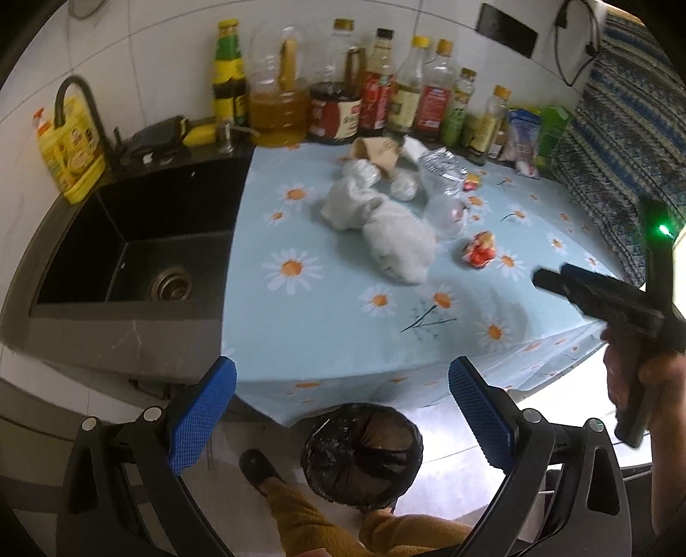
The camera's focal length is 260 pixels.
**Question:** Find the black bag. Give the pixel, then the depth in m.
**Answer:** [362, 454], 0.570 m

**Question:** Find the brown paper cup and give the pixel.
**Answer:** [377, 154]

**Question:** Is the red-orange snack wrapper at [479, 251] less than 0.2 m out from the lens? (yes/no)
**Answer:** No

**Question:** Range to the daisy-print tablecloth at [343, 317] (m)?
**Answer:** About 0.264 m

